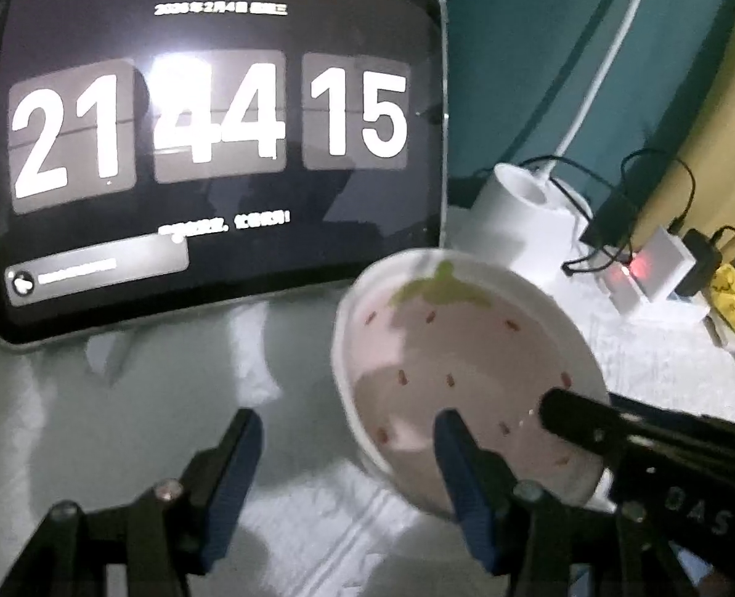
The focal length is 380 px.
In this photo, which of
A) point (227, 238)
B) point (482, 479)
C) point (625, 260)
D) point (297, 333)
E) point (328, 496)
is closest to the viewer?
point (482, 479)

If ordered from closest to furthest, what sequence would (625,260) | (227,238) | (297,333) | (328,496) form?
(328,496)
(227,238)
(297,333)
(625,260)

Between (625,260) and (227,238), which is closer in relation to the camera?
(227,238)

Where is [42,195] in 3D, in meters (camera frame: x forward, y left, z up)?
(0.109, 0.132, 0.046)

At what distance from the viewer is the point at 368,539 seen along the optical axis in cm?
12.7

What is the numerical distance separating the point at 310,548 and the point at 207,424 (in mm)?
66

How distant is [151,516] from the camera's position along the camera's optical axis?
0.059m

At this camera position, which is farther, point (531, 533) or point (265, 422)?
point (265, 422)

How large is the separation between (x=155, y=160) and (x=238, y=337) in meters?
0.091

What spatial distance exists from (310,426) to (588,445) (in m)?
0.115

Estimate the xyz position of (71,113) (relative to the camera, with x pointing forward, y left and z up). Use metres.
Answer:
(0.105, 0.118, 0.079)

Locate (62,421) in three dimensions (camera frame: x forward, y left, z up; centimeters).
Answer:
(11.8, 13.2, -5.1)

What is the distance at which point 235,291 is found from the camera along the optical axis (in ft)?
0.559

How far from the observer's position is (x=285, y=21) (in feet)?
0.452

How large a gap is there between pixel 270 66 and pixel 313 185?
61mm

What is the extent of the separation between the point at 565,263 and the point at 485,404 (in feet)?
0.590

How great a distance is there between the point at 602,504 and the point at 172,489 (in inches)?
8.35

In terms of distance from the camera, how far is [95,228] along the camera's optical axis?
127 millimetres

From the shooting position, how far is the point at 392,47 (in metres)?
0.167

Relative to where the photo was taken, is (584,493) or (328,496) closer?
(584,493)

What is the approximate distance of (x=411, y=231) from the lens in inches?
8.25

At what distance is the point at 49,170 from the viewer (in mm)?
107

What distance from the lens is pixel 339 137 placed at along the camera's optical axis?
0.171 meters
